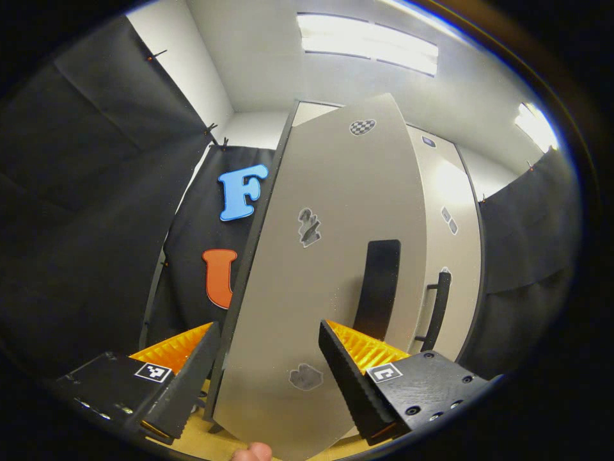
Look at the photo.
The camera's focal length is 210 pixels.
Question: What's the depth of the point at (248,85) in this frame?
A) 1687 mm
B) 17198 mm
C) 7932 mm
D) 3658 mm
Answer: A)

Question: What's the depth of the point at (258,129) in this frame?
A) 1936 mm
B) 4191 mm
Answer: A)

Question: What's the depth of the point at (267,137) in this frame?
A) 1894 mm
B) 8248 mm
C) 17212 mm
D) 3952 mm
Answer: A)

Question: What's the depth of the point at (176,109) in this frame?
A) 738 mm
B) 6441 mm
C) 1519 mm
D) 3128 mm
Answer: A)

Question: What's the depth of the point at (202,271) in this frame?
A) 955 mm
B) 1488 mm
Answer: A)

